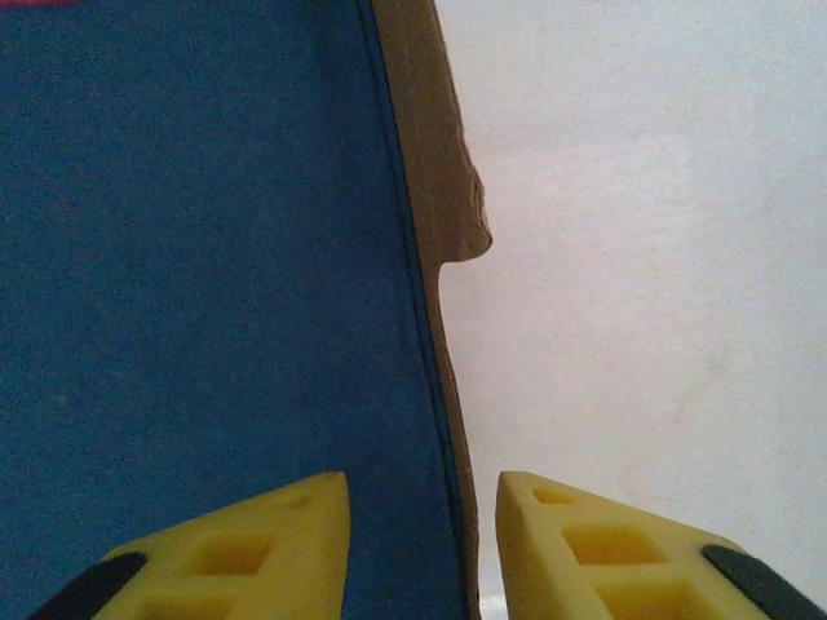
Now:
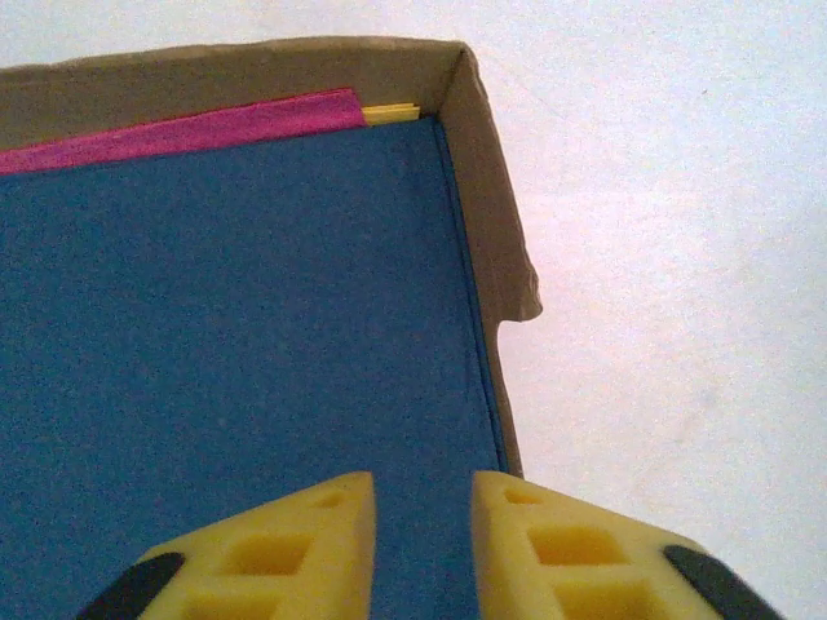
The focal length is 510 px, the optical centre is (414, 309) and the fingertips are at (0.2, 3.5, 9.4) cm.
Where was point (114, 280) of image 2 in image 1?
out of view
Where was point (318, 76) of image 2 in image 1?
out of view
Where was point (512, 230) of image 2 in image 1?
[448, 115]
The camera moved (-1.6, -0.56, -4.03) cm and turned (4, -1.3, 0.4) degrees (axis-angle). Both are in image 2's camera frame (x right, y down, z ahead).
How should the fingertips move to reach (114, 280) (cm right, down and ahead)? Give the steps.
Match in image 1: out of view, so can't triangulate
Depth ≈ 13.7 cm
Right of the camera = (x - centre x) · depth / focal length = (114 - 414) · 13.7 / 510 = -8.1 cm
Down from the camera = (y - centre y) · depth / focal length = (280 - 309) · 13.7 / 510 = -0.8 cm
Offset = (right, down, depth) - fingertips = (-8.1, -0.8, 13.7) - (0.2, 3.5, 9.4) = (-8.3, -4.3, 4.3) cm
Between the fingers? no
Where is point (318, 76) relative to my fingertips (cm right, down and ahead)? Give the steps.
Match in image 1: out of view, so can't triangulate
Depth ≈ 11.6 cm
Right of the camera = (x - centre x) · depth / focal length = (318 - 414) · 11.6 / 510 = -2.2 cm
Down from the camera = (y - centre y) · depth / focal length = (76 - 309) · 11.6 / 510 = -5.3 cm
Offset = (right, down, depth) - fingertips = (-2.2, -5.3, 11.6) - (0.2, 3.5, 9.4) = (-2.4, -8.8, 2.2) cm
Between the fingers? no
